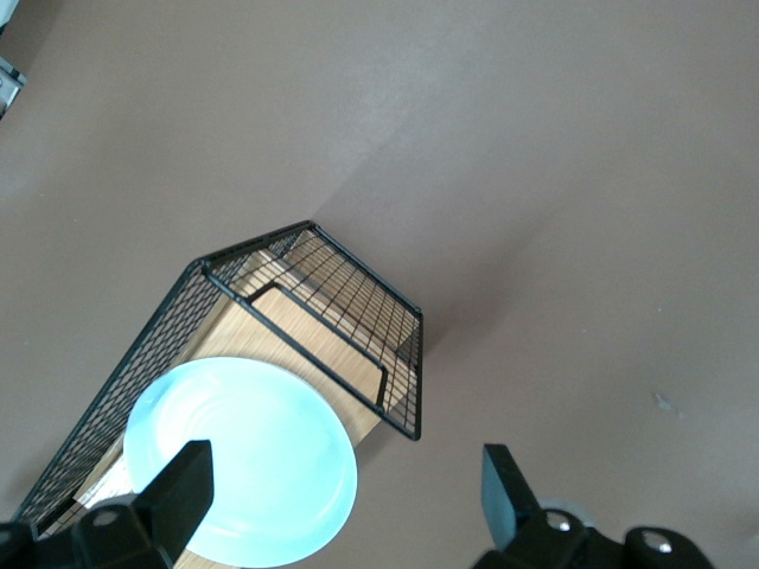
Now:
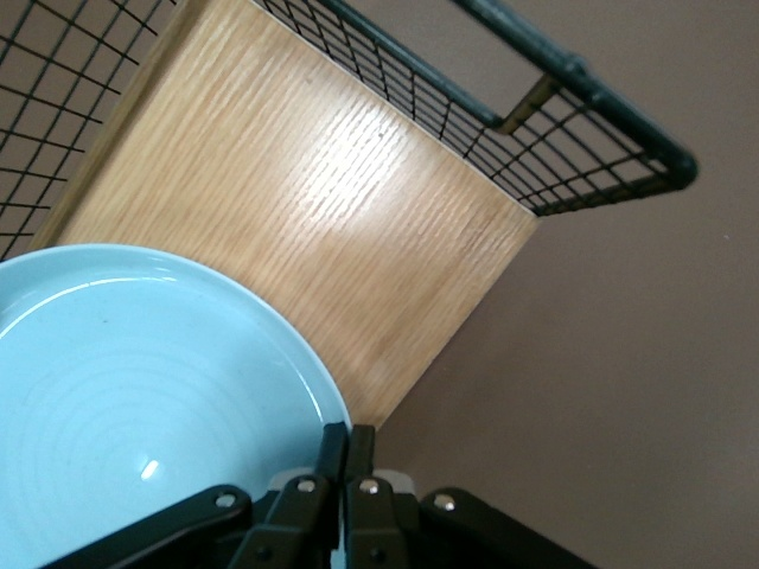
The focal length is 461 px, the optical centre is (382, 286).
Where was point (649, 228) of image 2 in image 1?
[534, 322]
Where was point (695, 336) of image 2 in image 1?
[559, 390]
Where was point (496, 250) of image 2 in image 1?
[396, 392]
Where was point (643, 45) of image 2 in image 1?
[537, 206]
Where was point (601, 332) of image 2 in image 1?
[499, 384]
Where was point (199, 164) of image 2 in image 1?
[253, 341]
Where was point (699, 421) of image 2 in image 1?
[558, 442]
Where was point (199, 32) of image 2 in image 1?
[253, 282]
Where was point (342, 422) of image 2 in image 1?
on the gripper
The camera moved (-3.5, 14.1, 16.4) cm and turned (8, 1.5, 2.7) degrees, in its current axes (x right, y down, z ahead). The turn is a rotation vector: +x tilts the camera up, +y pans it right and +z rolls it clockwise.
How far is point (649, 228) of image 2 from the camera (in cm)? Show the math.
Match in image 1: (534, 322)
Lens distortion: small
With the camera's turn undone = (534, 322) rotated by (-8, -1.5, -2.7) degrees = (527, 380)
Parallax in y = 380 − 228 = 152 px
Pixels from centre = 380 − 286 = 94 px
Depth = (focal length × move down − pixels from centre × move ahead) / parallax = (461 × 14.1 − 94 × 16.4) / 152 = (6500.1 − 1541.6) / 152 = 4958.5 / 152 = 32.6 cm
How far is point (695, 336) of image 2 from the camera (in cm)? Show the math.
Match in image 1: (559, 390)
Lens distortion: small
With the camera's turn undone = (559, 390) rotated by (-8, -1.5, -2.7) degrees = (559, 450)
Parallax in x = 559 − 695 = -136 px
Pixels from centre = 559 − 382 = 177 px
Depth = (focal length × move right − pixels from centre × move ahead) / parallax = (461 × (-3.5) − 177 × 16.4) / (-136) = (-1613.5 − 2902.8) / (-136) = -4516.3 / (-136) = 33.2 cm
